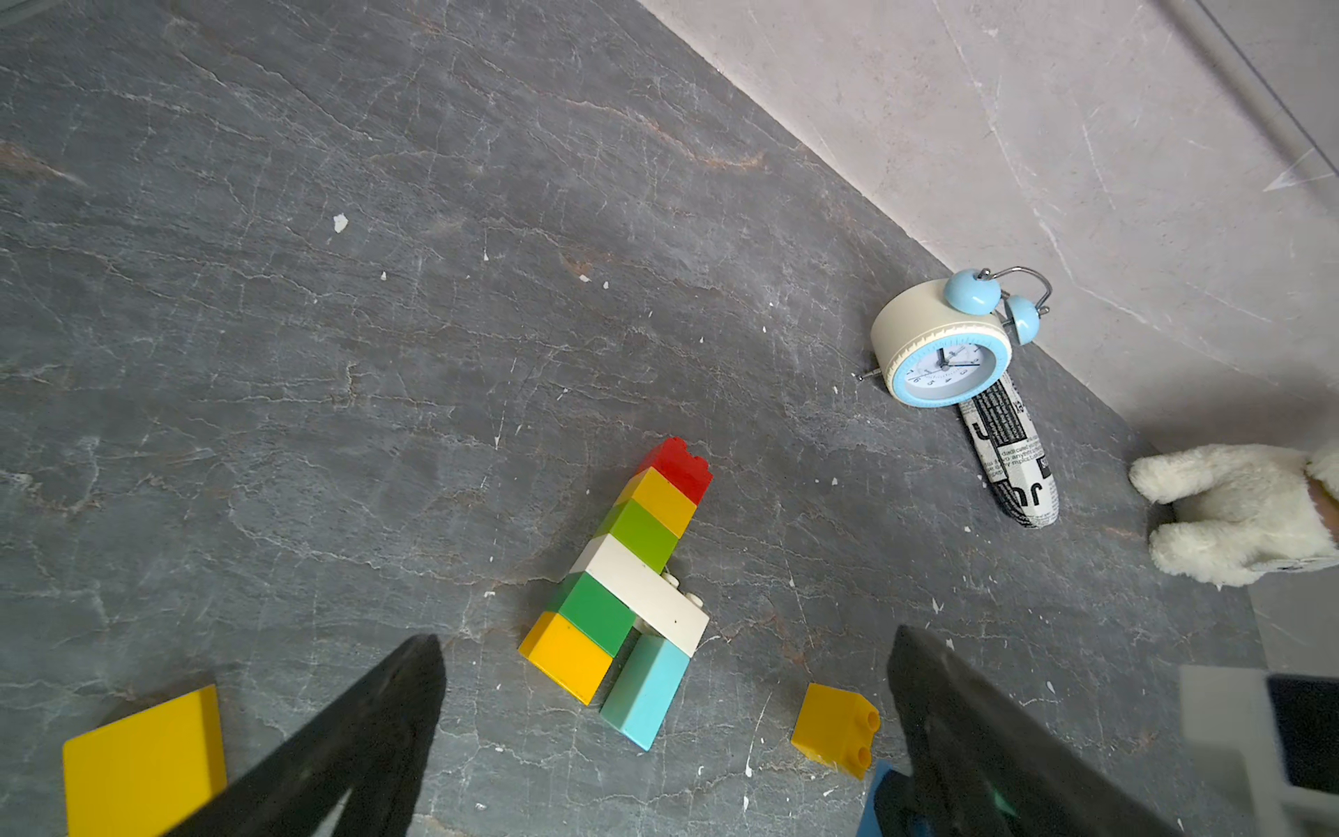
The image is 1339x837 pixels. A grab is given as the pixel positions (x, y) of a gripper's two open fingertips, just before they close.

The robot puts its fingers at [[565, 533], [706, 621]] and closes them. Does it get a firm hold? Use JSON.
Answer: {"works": true}

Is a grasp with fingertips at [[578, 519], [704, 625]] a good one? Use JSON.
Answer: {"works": true}

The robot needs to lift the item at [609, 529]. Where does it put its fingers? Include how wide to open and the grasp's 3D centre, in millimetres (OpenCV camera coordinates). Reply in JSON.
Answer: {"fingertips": [[525, 577], [677, 571]], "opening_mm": 80, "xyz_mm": [-31, 82, 237]}

